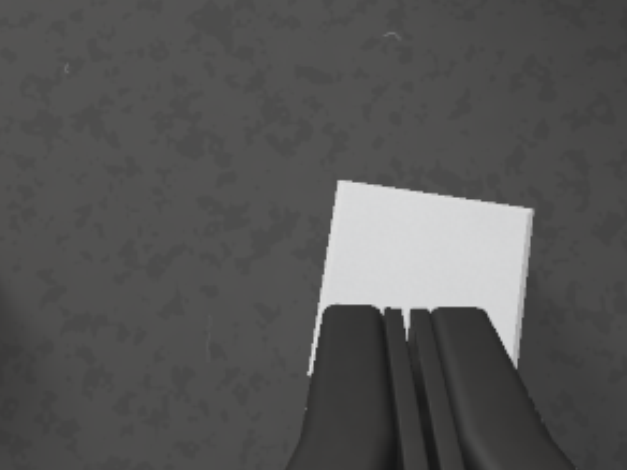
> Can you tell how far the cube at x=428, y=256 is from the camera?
Roughly 12.4cm.
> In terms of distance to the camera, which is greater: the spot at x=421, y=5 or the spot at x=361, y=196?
That would be the spot at x=421, y=5.
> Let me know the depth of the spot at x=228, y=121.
Somewhere near 16.2cm.
